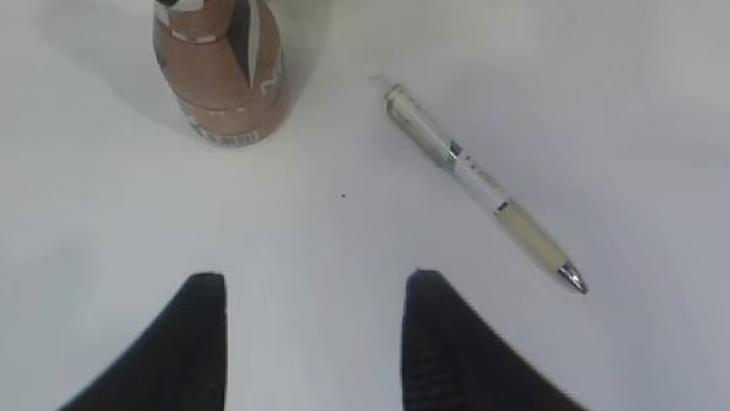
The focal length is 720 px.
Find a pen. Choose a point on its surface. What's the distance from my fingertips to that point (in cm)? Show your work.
Where the fingertips would meet: at (314, 324), depth ≈ 12.0 cm
Pen: at (403, 107), depth ≈ 38.2 cm
Ahead = object depth - fingertip depth = 38.2 - 12.0 = 26.2 cm
Right of the fingertips ≈ 5.2 cm
Down from the fingertips ≈ -4.6 cm
Straight-line distance = √(ahead² + right² + down²) = √(26.2² + 5.2² + (-4.6)²) = 27.1 cm
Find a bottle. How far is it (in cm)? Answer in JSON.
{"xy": [217, 37], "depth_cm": 28.4}
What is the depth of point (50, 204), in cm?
37.8
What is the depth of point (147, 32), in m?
0.410
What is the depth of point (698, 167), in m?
0.363
